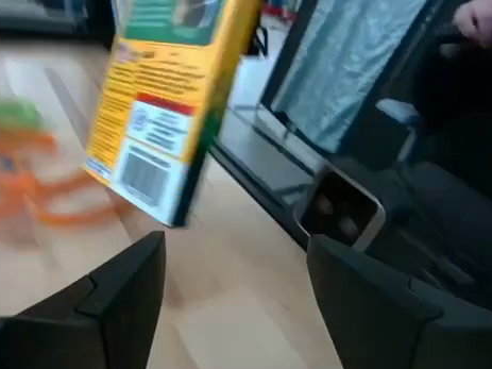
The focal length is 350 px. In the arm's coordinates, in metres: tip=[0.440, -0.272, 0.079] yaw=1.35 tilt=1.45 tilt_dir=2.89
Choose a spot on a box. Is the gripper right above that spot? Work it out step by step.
Box: pixel (180, 46)
Going straight down, the gripper lands at: (201, 367)
Offset right in the picture ≈ -0.033 m
Offset up in the picture ≈ 0.057 m
Picture right, in the arm's axes = (cos(yaw), sin(yaw)) = (cos(1.35), sin(1.35)) = (0.219, 0.976)
Picture up, in the arm's axes = (-sin(yaw), cos(yaw)) = (-0.976, 0.219)
Move = offset right * picture right + offset up * picture up = -0.033 * (0.219, 0.976) + 0.057 * (-0.976, 0.219) = (-0.063, -0.020) m
Target = tip + move = (0.440, -0.272) + (-0.063, -0.020) = (0.377, -0.292) m
Length of the move = sqrt((-0.063)^2 + (-0.020)^2) = 0.066 m
Lined up (within 0.02 m)? 0.066 >= 0.02, so no
